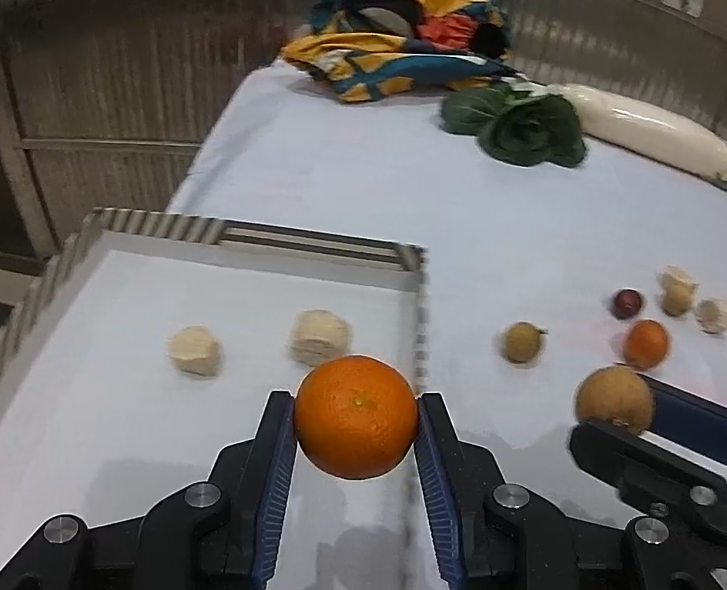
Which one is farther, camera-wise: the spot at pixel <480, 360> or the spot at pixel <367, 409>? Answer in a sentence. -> The spot at pixel <480, 360> is deeper.
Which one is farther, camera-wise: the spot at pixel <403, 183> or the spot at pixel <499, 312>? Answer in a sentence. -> The spot at pixel <403, 183> is deeper.
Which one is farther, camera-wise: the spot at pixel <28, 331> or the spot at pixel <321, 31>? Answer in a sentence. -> The spot at pixel <321, 31> is deeper.
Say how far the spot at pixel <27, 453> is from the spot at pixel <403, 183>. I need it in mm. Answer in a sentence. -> That's roughly 347 millimeters.
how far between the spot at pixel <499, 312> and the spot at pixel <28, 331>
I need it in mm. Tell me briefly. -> approx 293 millimeters
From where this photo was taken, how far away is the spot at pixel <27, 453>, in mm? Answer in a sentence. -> The spot at pixel <27, 453> sits about 192 millimeters away.
